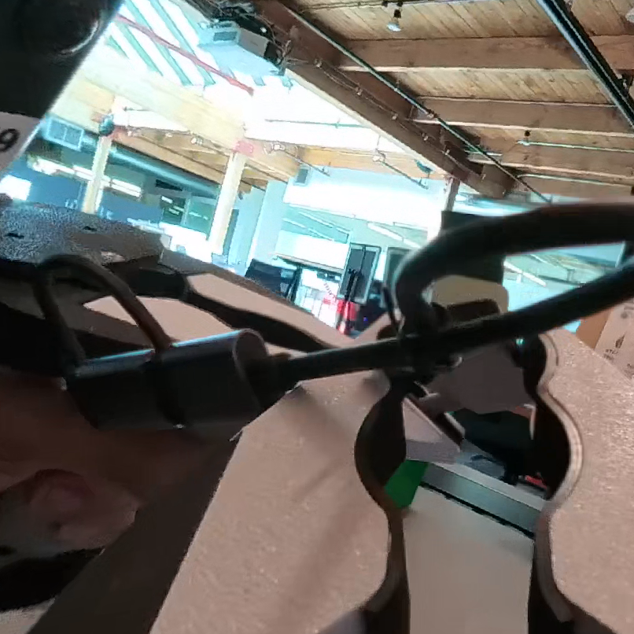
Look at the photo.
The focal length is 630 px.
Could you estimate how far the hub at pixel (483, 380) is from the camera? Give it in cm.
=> I'd estimate 13.5 centimetres.
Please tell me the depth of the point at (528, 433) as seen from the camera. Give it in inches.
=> It's roughly 75.6 inches from the lens.
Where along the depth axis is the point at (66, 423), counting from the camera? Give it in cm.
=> 18.3 centimetres.
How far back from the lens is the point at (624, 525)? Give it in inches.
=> Close to 2.8 inches.
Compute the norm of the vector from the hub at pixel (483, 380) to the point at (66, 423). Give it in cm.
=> It's about 11.0 centimetres.
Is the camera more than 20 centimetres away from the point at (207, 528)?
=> No.
